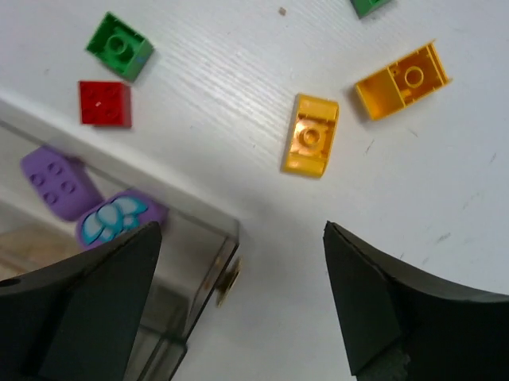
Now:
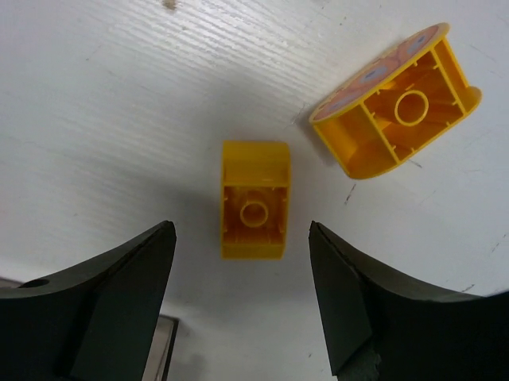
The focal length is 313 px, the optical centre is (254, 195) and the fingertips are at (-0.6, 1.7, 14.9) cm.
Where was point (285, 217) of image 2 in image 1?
[330, 143]
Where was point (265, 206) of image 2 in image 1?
[319, 133]
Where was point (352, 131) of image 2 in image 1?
[379, 89]
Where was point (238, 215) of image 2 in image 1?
[302, 136]
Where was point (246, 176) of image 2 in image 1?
[311, 110]
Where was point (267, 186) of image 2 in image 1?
[323, 118]
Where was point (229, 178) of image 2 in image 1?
[301, 110]
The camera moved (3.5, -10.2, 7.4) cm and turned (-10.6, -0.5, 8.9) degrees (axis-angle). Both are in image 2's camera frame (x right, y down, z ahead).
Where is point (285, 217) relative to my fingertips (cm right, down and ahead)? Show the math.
Same point in image 1: (330, 143)
Lens distortion: small
Corrected for the turn = (330, 143) rotated by (10.6, 0.5, -8.9) degrees = (323, 69)
Shift in y = 69 - 217 = -148 px
Pixels from centre = 69 - 195 = -126 px
Depth = (focal length × move down - pixels from centre × move ahead) / shift = (313 × (-10.2) - (-126) × 7.4) / (-148) = (-3192.6 - (-932.4)) / (-148) = -2260.2 / (-148) = 15.3 cm
Right of the camera = (x - centre x) × depth / focal length = (285 - 254) × 15.3 / 313 = 1.5 cm
Down from the camera = (y - centre y) × depth / focal length = (217 - 195) × 15.3 / 313 = 1.1 cm
Offset = (right, down, depth) - fingertips = (1.5, 1.1, 15.3) - (-0.6, 1.7, 14.9) = (2.1, -0.6, 0.4) cm
Is that point where the fingertips would close? maybe
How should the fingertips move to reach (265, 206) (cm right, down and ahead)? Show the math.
Same point in image 1: (319, 133)
Lens distortion: small
Corrected for the turn = (319, 133) rotated by (10.6, 0.5, -8.9) degrees = (310, 59)
Shift in y = 59 - 206 = -147 px
Pixels from centre = 59 - 195 = -136 px
Depth = (focal length × move down - pixels from centre × move ahead) / shift = (313 × (-10.2) - (-136) × 7.4) / (-147) = (-3192.6 - (-1006.4)) / (-147) = -2186.2 / (-147) = 14.9 cm
Right of the camera = (x - centre x) × depth / focal length = (265 - 254) × 14.9 / 313 = 0.5 cm
Down from the camera = (y - centre y) × depth / focal length = (206 - 195) × 14.9 / 313 = 0.5 cm
Offset = (right, down, depth) - fingertips = (0.5, 0.5, 14.9) - (-0.6, 1.7, 14.9) = (1.1, -1.2, 0.0) cm
Is that point where the fingertips would close? maybe
